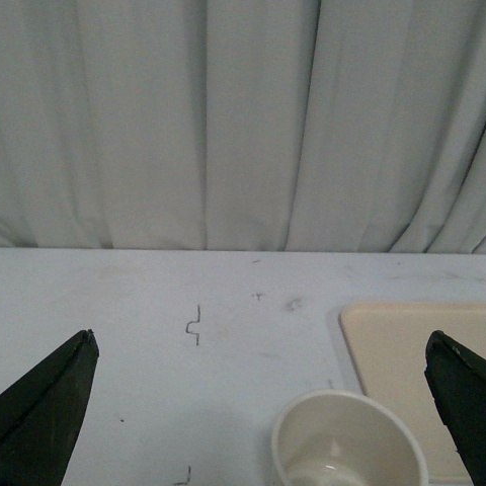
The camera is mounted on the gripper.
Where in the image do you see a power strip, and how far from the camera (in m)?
Power strip not visible
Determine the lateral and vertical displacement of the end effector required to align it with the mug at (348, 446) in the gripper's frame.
Right 0.097 meters and down 0.225 meters
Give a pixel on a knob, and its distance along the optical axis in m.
Not in frame
